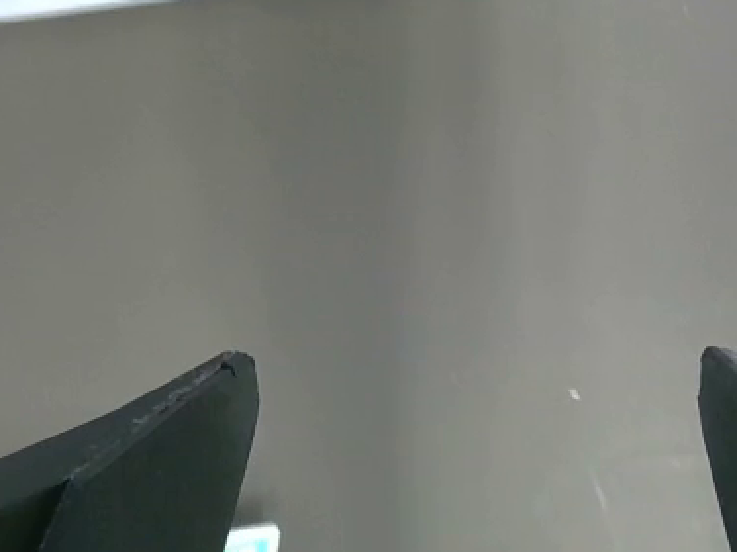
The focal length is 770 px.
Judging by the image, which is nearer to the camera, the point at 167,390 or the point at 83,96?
the point at 167,390

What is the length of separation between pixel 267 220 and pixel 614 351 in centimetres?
20.5

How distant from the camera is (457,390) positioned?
421 millimetres

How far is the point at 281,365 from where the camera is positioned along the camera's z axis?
42.5 centimetres

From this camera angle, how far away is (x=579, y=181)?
0.41 metres

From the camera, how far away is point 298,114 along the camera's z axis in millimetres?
421

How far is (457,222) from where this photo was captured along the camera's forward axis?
0.42 meters

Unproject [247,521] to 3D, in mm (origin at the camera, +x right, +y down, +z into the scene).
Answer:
(-63, 132, 421)

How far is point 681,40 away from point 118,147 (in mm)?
314

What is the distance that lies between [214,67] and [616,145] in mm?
223

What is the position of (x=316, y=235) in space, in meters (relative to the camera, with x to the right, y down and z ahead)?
(-0.027, -0.022, 0.422)

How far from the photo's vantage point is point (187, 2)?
42.1cm

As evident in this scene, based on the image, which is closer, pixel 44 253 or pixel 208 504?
pixel 208 504

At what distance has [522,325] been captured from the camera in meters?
0.42

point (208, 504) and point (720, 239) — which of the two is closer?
point (208, 504)

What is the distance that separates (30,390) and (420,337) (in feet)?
0.68

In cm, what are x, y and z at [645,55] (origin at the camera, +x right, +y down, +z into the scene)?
(15.5, -12.4, 41.2)

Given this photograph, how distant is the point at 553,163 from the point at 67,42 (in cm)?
26.8

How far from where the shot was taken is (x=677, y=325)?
0.41 meters

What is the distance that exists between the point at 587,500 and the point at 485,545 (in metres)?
0.06

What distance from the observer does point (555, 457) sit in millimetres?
420
